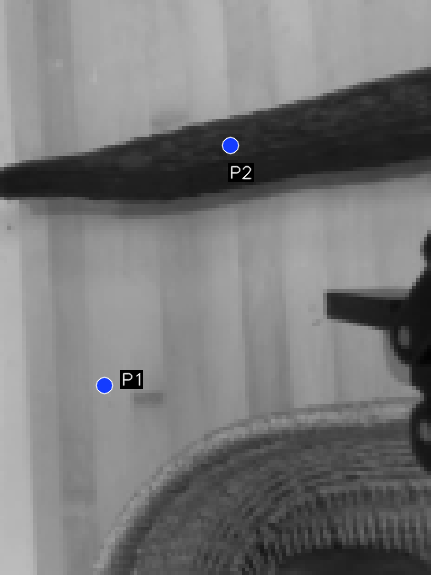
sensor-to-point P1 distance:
42.3 centimeters.
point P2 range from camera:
35.4 centimeters.
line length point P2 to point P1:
16.0 centimeters.
